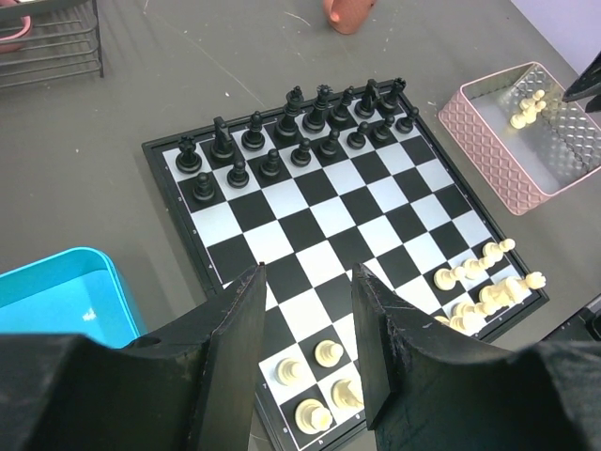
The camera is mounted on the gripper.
The remaining forward travel before the fingers are even with the blue plastic tray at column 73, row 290 is 2.7 in.
The gap from the gripper tips to the board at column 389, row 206 is around 10.0 in.
The TCP must translate sideways to align with the blue plastic tray, by 7.6 in left.
